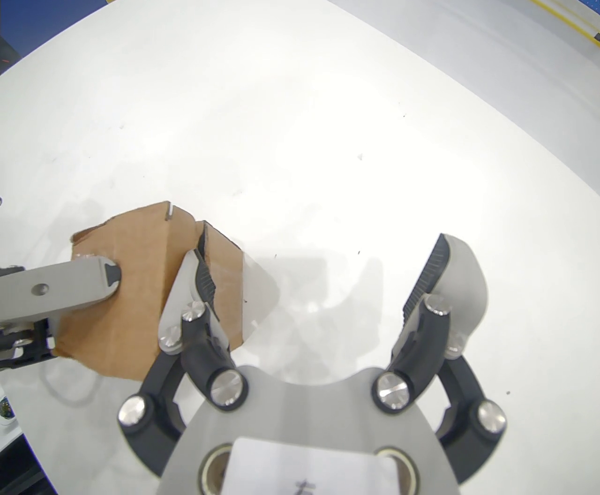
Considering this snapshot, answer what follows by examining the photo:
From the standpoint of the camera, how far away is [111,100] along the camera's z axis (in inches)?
10.42

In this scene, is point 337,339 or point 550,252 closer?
point 337,339

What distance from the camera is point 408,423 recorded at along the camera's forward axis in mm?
52

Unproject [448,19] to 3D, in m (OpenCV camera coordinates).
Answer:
(0.938, -1.449, 1.390)

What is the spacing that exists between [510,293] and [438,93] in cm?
24.9

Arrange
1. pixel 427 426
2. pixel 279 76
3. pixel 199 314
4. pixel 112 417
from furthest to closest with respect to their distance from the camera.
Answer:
pixel 279 76, pixel 112 417, pixel 199 314, pixel 427 426

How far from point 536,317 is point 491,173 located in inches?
6.05

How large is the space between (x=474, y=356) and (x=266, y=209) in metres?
0.23

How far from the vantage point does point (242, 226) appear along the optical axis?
0.22 meters

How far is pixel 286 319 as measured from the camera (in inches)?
7.69

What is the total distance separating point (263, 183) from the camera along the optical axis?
0.769 feet

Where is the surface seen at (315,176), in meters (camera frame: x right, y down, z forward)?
(0.010, -0.064, 0.238)

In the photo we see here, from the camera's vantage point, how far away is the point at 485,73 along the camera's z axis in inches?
48.48

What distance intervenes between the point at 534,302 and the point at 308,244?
0.22 metres

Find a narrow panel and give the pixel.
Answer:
(226, 285)

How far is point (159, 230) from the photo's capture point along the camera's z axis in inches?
4.39

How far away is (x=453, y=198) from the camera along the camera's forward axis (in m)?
0.23

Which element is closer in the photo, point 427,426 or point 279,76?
point 427,426
